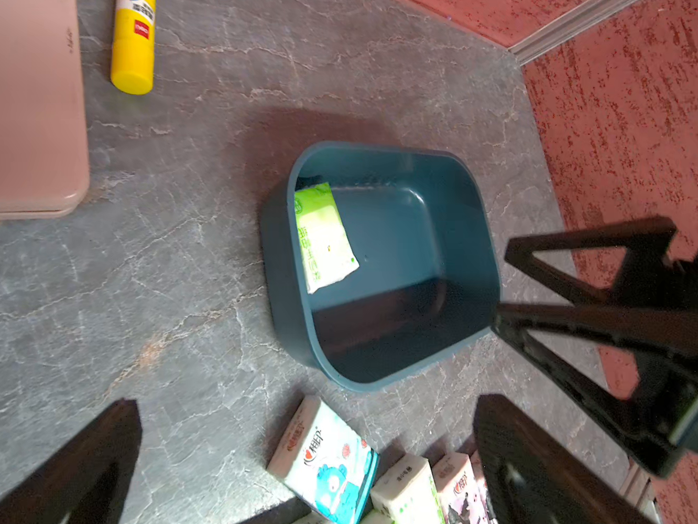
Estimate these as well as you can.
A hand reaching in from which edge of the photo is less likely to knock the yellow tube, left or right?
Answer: Right
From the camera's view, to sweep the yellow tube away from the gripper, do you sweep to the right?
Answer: No
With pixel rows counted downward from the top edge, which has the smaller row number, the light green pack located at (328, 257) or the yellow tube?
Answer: The yellow tube
